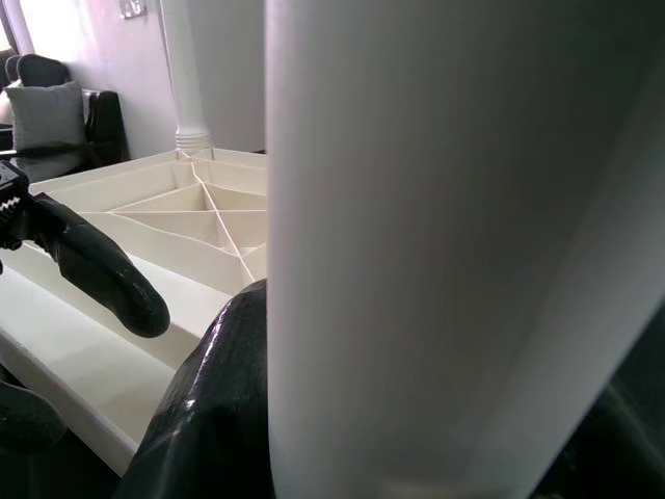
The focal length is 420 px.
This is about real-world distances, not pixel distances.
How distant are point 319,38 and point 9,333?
31.9 cm

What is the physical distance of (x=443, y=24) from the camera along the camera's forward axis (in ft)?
0.131

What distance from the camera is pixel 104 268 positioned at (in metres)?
0.182

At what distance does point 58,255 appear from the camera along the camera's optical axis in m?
0.193

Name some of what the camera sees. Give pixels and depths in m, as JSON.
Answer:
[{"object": "leg", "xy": [437, 240], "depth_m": 0.047}]

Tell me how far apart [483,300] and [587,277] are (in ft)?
0.040

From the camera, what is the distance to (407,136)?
0.044m

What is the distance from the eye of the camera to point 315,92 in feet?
0.154

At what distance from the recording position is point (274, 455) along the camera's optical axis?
2.38 inches

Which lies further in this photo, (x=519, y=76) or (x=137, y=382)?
(x=137, y=382)

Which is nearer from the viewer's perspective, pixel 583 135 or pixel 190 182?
pixel 583 135

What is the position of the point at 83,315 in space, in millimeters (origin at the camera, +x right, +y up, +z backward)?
(-182, -51, -304)

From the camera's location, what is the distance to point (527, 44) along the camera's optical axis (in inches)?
1.54

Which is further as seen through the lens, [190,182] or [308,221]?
[190,182]

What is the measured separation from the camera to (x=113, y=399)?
21.8 centimetres

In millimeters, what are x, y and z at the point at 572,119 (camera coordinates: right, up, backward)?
(23, 12, -41)

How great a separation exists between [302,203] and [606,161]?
0.033m

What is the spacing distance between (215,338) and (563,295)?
0.048m
